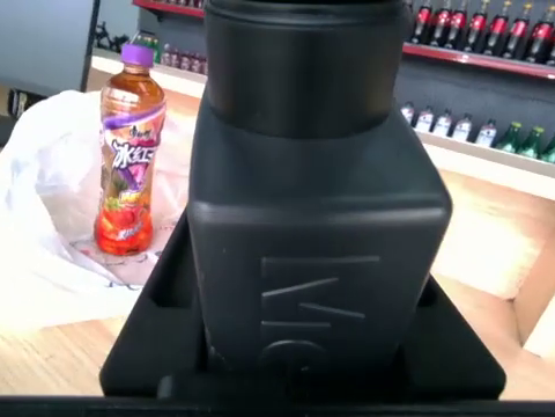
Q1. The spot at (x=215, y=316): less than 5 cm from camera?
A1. no

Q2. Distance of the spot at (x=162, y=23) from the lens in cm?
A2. 209.0

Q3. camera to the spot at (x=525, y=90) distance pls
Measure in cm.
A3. 159.6

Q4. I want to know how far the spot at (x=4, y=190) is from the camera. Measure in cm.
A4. 33.0

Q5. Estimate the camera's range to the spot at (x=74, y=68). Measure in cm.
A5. 58.4

